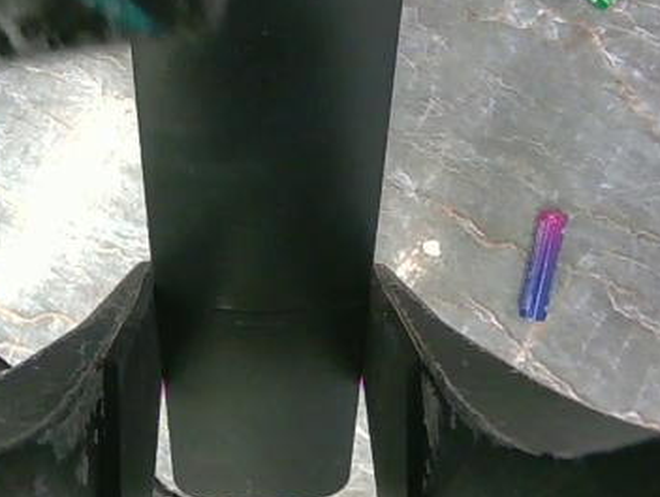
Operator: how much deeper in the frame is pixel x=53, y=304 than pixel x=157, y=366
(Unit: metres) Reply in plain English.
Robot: 0.187 metres behind.
